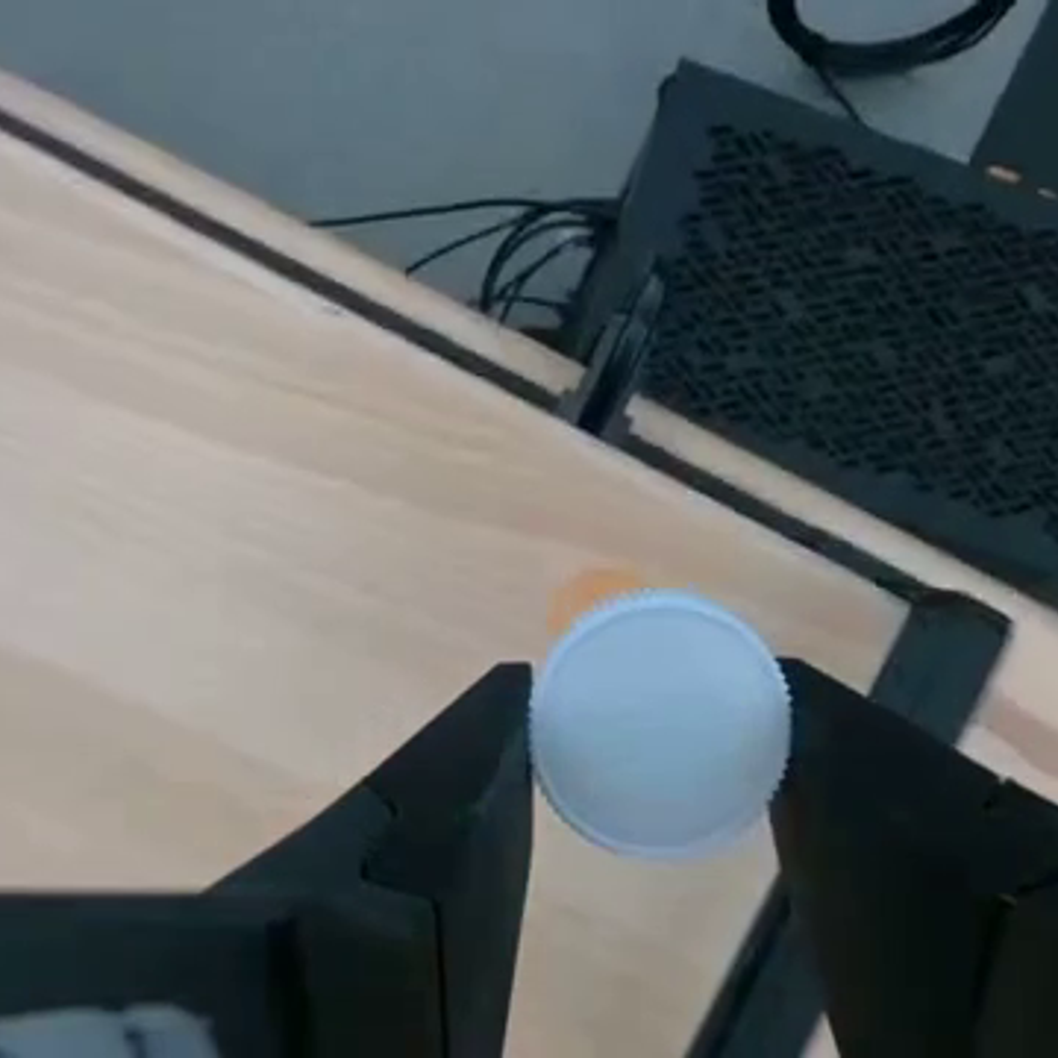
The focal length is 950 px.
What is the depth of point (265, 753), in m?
0.185
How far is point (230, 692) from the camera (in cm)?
18.4
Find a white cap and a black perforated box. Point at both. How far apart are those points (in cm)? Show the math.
White cap: at (662, 721), depth ≈ 9.2 cm
Black perforated box: at (1018, 386), depth ≈ 65.6 cm
Gap across the image ≈ 33.6 cm
Depth gap = 65.6 − 9.2 = 56.4 cm
Straight-line distance = √(gap across the image² + depth gap²) = √(33.6² + 56.4²) = 65.6 cm
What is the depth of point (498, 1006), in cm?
8.1
